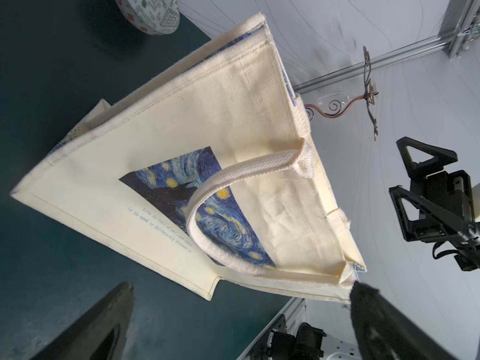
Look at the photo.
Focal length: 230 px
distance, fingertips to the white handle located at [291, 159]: 0.106 m.
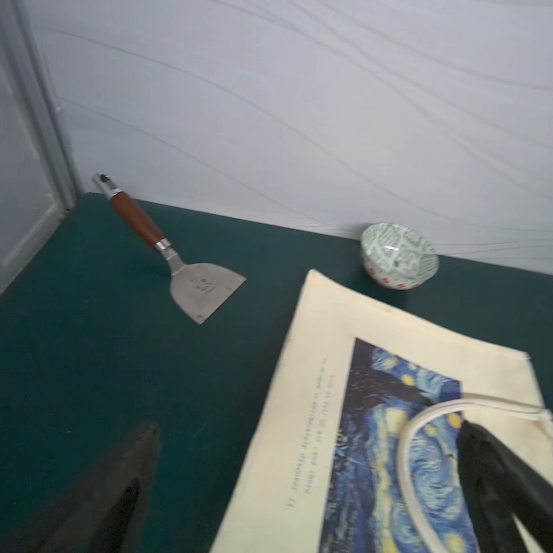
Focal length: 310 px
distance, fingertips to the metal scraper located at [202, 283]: 0.351 m.
